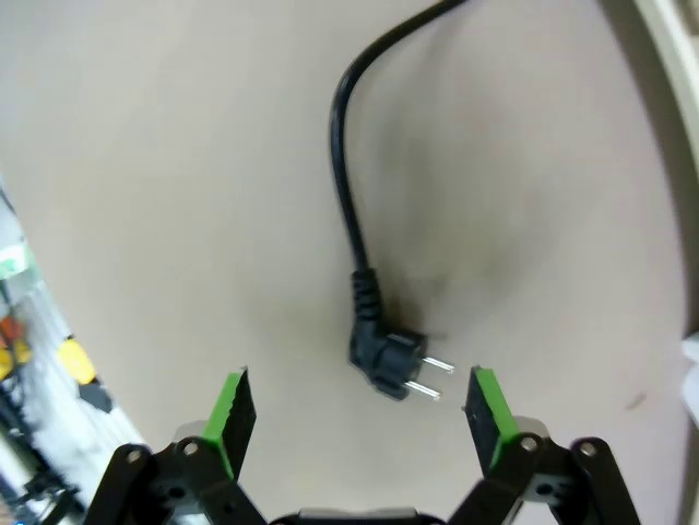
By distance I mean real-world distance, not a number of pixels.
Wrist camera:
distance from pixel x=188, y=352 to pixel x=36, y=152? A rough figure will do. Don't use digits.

eighteen centimetres

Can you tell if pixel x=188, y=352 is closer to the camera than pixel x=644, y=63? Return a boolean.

false

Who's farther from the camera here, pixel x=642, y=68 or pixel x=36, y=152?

pixel x=36, y=152

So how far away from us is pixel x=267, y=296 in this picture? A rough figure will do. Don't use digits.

twenty-two centimetres

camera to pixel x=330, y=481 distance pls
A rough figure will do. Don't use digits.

twenty-six centimetres

